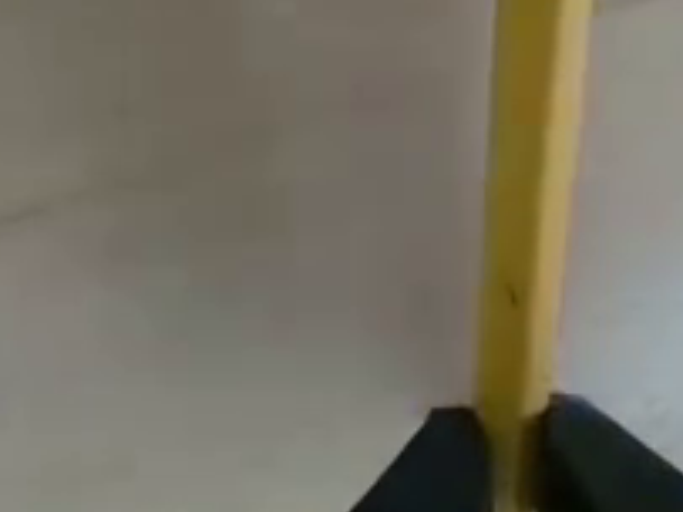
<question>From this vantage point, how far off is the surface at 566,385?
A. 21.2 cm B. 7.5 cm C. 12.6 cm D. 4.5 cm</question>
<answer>C</answer>
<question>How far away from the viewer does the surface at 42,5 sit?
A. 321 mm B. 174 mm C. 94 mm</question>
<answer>C</answer>
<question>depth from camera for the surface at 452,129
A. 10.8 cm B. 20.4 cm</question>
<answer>A</answer>
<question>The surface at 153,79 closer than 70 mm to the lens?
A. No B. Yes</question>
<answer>A</answer>
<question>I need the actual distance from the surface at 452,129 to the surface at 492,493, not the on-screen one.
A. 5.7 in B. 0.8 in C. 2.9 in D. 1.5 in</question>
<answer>D</answer>
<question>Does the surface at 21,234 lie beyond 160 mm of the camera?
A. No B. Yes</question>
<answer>A</answer>
